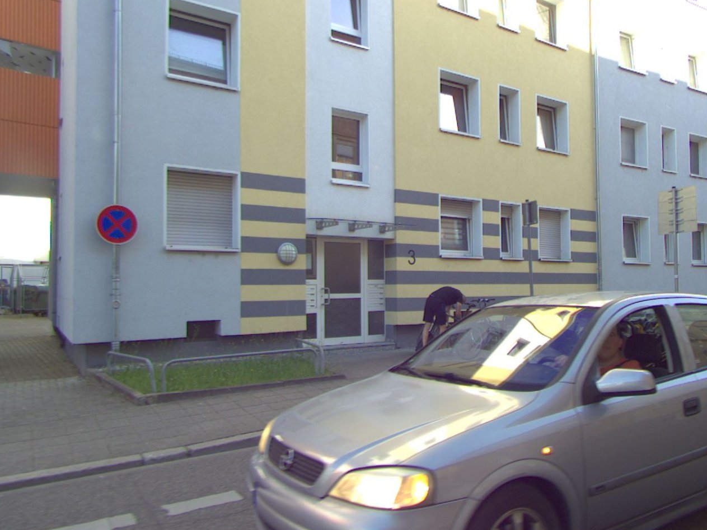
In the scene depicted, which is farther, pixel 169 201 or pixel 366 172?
pixel 366 172

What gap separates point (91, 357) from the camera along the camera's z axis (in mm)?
8804

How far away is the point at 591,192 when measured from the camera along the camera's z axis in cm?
1501

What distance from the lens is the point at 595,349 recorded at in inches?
133

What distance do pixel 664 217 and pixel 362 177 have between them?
7.26 metres

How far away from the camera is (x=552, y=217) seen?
14598 mm

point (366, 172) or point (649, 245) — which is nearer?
point (366, 172)

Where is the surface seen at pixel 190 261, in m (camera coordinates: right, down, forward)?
(-2.72, -0.07, 9.49)

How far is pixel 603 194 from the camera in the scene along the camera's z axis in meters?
15.3

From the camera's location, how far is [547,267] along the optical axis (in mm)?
14037

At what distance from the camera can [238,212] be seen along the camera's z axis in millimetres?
9917

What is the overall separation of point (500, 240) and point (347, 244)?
4.00 metres

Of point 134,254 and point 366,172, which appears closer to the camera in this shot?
point 134,254

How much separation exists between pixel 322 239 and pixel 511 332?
9.02 metres

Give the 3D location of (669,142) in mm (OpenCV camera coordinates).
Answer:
(10007, -3738, 16831)

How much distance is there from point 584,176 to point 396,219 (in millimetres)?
7000

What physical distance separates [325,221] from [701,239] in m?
14.1

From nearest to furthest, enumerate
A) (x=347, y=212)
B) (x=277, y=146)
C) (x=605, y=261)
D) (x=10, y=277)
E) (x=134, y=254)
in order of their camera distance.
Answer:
1. (x=134, y=254)
2. (x=277, y=146)
3. (x=347, y=212)
4. (x=605, y=261)
5. (x=10, y=277)

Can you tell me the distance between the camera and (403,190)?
1173 centimetres

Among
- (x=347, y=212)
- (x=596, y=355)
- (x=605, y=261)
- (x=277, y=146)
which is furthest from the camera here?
(x=605, y=261)

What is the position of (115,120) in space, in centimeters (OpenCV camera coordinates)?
(-373, -219, 897)

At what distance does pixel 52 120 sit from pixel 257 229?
19.4ft

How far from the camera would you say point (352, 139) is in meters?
11.8
